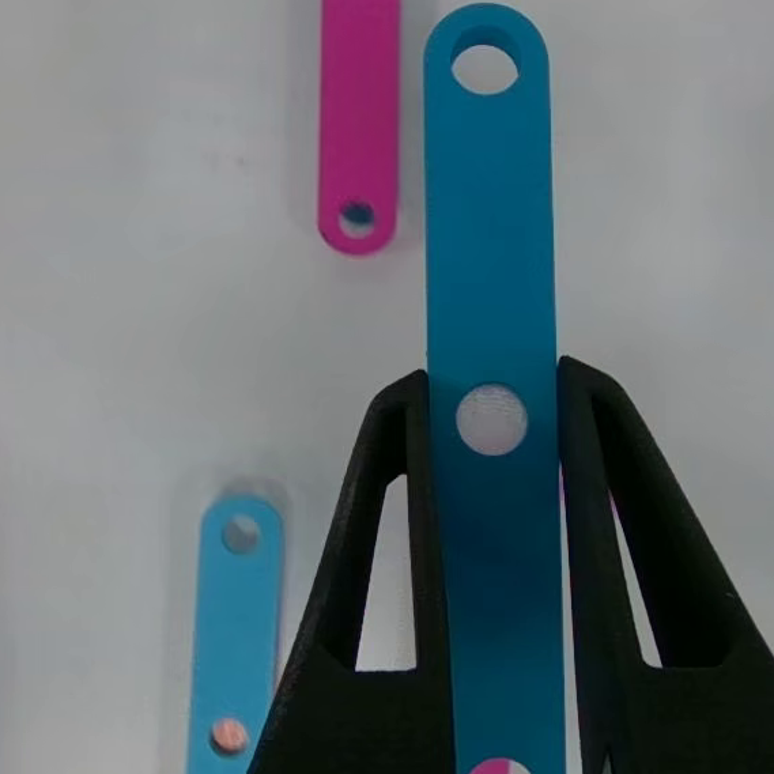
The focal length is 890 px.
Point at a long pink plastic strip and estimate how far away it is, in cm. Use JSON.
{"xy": [359, 163], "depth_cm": 21.9}
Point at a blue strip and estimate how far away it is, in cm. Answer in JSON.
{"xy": [505, 712], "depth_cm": 13.0}
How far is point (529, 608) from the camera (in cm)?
13.0
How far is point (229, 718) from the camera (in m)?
0.218
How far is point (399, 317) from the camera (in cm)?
23.4
